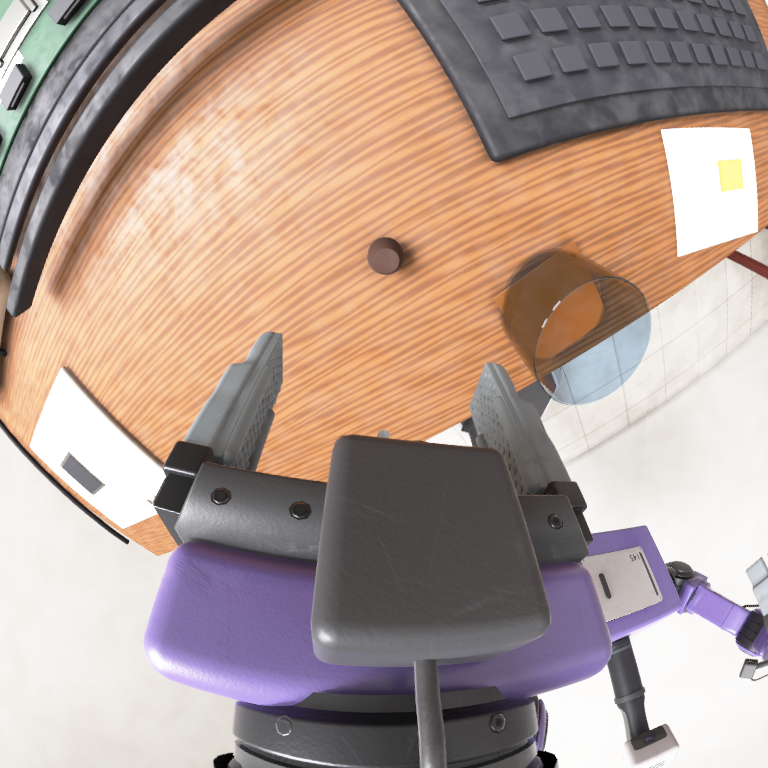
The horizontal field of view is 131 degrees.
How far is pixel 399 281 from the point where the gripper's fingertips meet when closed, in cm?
31.0

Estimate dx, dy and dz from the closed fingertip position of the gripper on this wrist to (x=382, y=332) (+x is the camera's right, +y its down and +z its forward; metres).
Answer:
(-0.001, -0.069, 0.323)

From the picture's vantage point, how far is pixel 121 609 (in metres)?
1.293

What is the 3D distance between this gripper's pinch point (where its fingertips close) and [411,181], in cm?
31.9

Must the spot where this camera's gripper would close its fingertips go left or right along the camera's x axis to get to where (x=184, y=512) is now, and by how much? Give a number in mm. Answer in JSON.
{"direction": "left", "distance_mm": 41}

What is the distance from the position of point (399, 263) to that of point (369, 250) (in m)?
0.041

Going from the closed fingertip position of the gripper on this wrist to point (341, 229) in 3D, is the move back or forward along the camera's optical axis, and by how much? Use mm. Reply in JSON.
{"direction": "forward", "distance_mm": 237}

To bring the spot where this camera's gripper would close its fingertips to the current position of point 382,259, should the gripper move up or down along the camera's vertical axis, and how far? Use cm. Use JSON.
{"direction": "up", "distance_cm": 14.3}

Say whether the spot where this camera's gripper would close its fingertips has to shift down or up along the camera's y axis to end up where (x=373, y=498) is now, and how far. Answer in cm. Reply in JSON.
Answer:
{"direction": "down", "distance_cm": 2.2}

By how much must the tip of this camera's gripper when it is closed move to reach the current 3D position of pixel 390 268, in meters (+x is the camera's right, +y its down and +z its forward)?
(0.009, -0.134, 0.230)

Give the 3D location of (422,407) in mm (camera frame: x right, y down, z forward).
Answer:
(65, 40, 562)

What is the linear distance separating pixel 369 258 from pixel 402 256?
4.1 centimetres

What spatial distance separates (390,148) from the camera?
0.336m

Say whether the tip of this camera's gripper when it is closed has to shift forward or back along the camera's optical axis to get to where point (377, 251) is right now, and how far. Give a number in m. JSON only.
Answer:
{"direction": "forward", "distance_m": 0.217}

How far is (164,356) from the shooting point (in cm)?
49.4

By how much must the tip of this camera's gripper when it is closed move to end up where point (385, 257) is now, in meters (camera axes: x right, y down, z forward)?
(0.003, -0.145, 0.222)

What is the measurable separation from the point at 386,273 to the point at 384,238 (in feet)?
0.158

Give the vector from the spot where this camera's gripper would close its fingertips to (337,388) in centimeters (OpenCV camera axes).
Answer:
(-7.4, 1.3, 37.9)

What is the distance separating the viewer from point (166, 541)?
900mm

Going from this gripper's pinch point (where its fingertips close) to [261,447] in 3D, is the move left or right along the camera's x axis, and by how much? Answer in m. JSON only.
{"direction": "left", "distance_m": 0.046}
